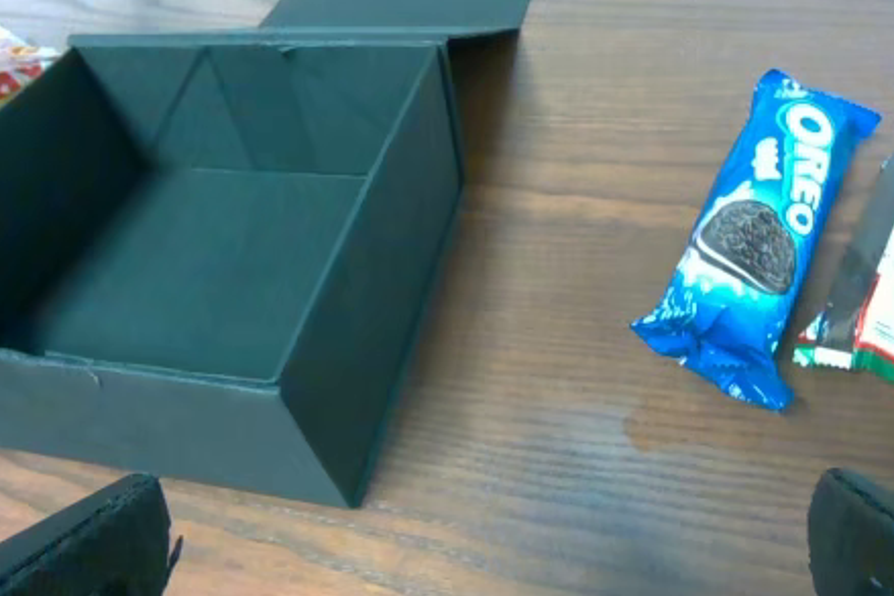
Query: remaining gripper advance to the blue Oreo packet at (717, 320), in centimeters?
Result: around 12.8 centimeters
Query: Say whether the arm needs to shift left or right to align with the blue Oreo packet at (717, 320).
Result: right
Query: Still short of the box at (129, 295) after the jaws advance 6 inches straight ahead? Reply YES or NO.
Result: YES
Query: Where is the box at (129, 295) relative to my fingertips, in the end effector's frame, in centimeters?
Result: left 16.9 centimeters, down 6.5 centimeters and forward 21.1 centimeters
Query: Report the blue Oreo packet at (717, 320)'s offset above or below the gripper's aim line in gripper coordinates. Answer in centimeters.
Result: down 3.4 centimeters
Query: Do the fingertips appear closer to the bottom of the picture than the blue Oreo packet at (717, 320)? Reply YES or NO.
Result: YES
